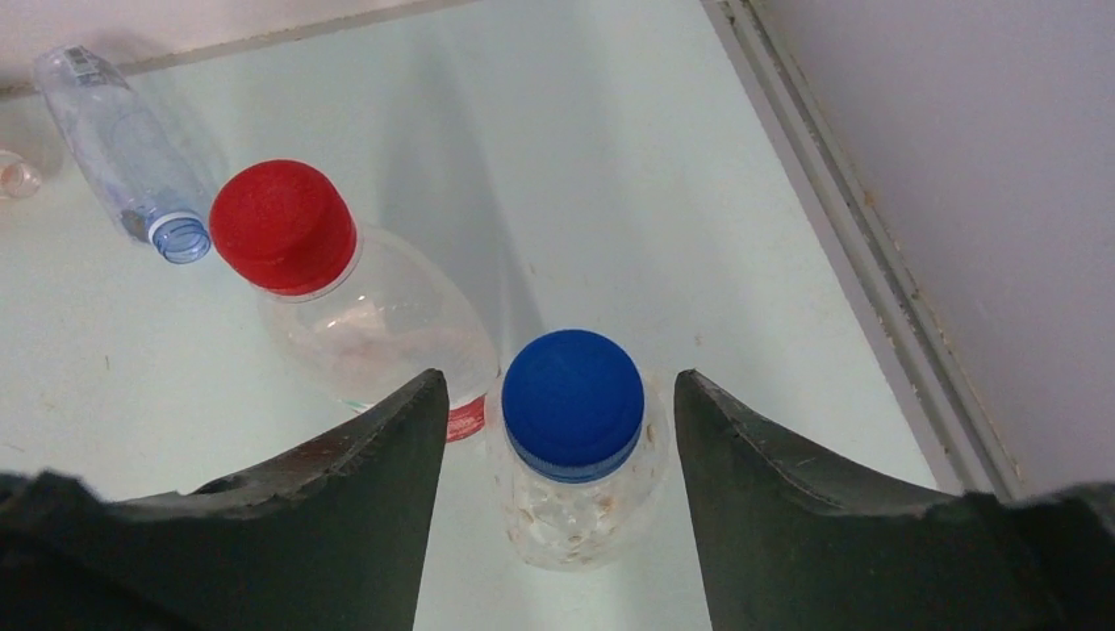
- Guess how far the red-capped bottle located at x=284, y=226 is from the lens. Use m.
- 0.133 metres.
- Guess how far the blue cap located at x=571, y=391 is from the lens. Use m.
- 0.120 metres.
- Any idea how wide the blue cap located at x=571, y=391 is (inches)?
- 1.2 inches.
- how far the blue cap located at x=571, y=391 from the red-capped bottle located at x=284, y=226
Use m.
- 0.078 metres.
